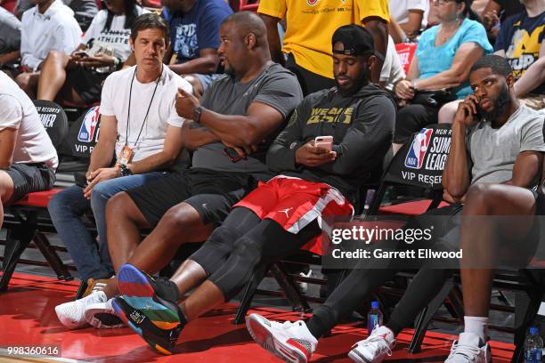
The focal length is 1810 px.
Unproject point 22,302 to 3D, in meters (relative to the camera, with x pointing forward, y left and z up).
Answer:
(10.04, 1.38, -0.67)

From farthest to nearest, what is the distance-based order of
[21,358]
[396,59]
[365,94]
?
[396,59] → [365,94] → [21,358]

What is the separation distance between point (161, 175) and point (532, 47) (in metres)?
2.93

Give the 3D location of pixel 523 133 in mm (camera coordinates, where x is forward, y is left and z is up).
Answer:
(8172, -1129, 219)

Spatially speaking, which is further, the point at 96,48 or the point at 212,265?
the point at 96,48

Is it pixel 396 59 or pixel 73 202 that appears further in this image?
pixel 396 59

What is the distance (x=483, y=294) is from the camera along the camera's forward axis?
737cm

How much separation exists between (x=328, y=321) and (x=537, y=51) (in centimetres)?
436

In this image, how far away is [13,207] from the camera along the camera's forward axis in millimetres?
10687

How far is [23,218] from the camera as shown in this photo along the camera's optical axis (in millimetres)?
11234

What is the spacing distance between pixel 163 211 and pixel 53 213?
2.88 ft

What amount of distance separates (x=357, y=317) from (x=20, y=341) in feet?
6.36

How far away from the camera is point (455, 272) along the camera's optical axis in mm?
7816

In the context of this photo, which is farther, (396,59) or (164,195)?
(396,59)

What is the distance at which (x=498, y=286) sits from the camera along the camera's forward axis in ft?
26.4

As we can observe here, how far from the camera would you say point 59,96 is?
14.6 m

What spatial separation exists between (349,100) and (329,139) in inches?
23.3

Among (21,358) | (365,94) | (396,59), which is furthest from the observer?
(396,59)

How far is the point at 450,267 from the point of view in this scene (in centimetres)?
775

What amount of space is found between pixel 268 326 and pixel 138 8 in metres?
7.42

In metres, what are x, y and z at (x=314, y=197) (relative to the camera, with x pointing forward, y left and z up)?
(8.61, -0.20, -0.07)

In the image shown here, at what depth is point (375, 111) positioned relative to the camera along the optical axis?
8984mm

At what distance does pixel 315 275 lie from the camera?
37.6 ft
